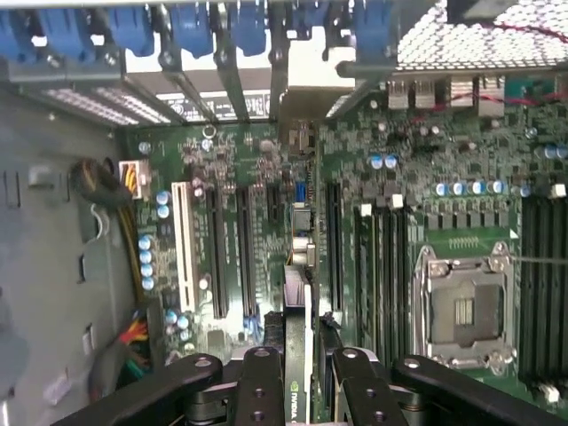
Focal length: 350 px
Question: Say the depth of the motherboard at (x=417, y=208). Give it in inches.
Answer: Its depth is about 9.8 inches.

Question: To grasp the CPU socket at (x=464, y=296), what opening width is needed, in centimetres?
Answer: Roughly 7.6 centimetres.

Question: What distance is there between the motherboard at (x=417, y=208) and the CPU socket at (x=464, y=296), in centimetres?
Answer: Looks like 7.4 centimetres.

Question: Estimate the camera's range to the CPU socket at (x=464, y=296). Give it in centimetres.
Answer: 25.3 centimetres from the camera.

